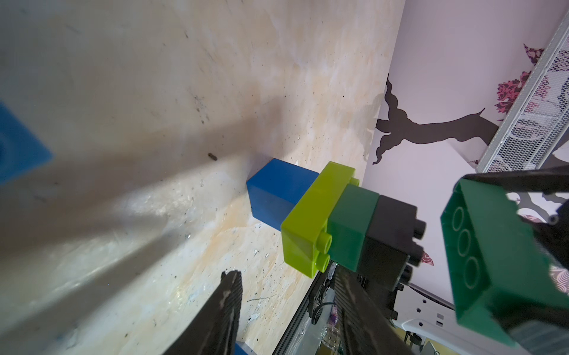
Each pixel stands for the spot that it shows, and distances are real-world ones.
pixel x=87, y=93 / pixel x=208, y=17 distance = 51 millimeters
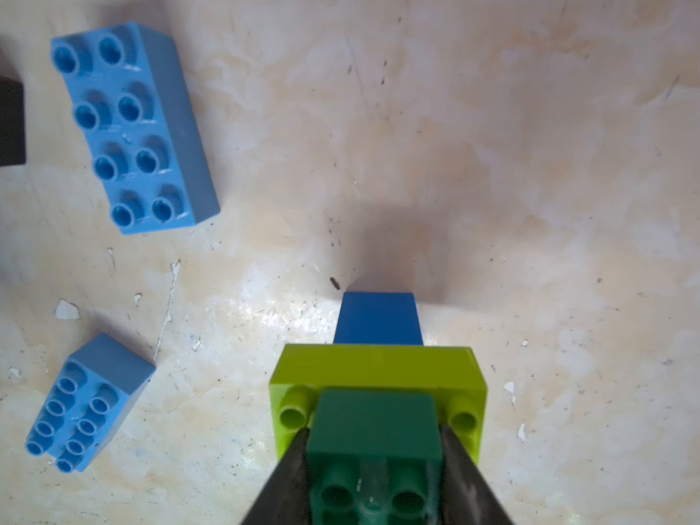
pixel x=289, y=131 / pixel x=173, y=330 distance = 110 millimeters
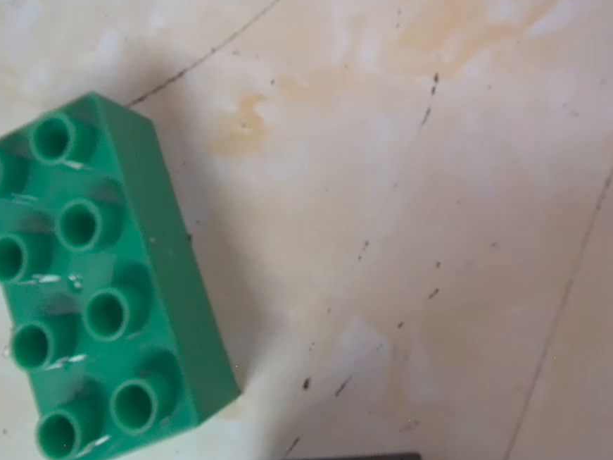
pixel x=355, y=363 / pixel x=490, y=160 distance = 49 millimeters
